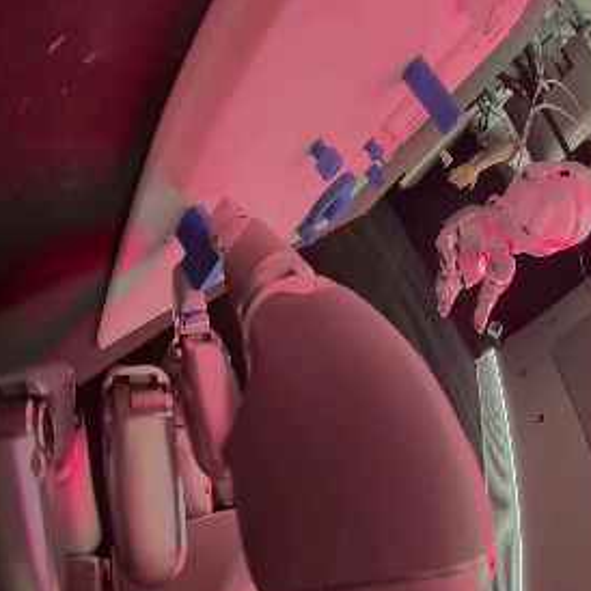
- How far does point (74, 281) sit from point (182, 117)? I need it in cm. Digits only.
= 7.1
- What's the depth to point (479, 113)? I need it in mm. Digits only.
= 1373
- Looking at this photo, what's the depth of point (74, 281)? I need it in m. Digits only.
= 0.097
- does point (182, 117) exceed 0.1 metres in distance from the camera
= no
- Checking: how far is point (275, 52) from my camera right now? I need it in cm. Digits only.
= 6.9
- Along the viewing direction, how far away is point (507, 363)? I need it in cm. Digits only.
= 228.4
